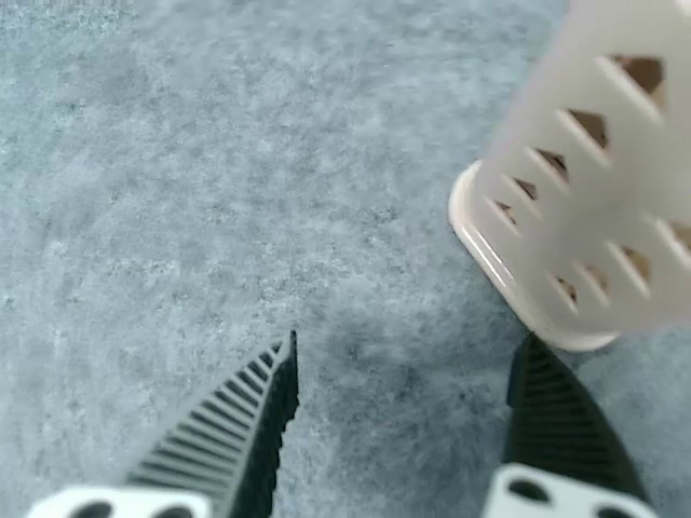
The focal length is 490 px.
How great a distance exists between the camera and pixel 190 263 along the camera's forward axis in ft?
0.481

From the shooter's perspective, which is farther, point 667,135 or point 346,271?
point 346,271

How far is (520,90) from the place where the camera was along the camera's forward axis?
157 millimetres

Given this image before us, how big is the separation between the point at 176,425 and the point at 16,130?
0.123 m

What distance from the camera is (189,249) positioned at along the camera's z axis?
14.8 centimetres

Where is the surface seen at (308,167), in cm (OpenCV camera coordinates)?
(-1.1, -2.9, 15.2)

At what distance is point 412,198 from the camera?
5.91 inches

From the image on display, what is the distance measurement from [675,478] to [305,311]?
112 mm

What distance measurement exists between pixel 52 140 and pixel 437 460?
0.500 ft

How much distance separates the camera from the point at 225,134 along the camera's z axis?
15.5 centimetres

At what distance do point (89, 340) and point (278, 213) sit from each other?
66mm

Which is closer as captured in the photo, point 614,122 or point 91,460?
point 614,122

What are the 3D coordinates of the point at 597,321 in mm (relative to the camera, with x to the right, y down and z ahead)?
(57, 13, 109)

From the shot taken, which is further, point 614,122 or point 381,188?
point 381,188

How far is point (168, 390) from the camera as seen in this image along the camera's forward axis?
0.139m

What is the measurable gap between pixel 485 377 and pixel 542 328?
21mm

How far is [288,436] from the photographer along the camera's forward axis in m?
0.136

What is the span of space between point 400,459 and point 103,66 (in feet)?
0.505

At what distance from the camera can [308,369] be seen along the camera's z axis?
14.0 cm

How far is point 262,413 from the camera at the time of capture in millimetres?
93

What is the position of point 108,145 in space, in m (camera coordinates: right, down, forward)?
(-0.075, -0.037, 0.155)
